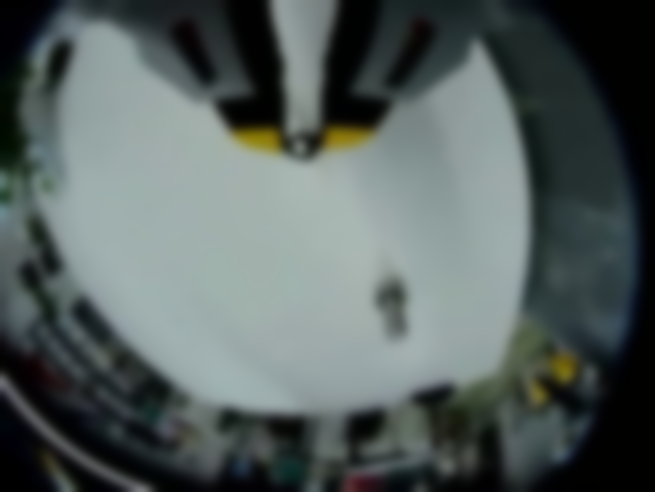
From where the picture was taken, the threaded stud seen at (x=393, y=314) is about 0.19 meters away.
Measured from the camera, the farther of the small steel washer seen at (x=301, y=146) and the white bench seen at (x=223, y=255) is the white bench.
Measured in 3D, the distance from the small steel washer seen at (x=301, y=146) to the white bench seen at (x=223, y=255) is 0.18 meters.
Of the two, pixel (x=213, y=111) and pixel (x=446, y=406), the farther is pixel (x=446, y=406).
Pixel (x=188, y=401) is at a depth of 2.45 meters.
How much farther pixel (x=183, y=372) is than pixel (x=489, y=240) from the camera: 0.35 meters.
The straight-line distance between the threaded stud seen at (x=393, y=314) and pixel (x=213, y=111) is 0.26 meters.
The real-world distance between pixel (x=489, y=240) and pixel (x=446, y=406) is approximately 3.94 meters.
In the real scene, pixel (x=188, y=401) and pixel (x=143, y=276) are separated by 3.70 meters, point to point.
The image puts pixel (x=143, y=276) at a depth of 0.30 meters.
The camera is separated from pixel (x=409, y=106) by 0.14 meters.
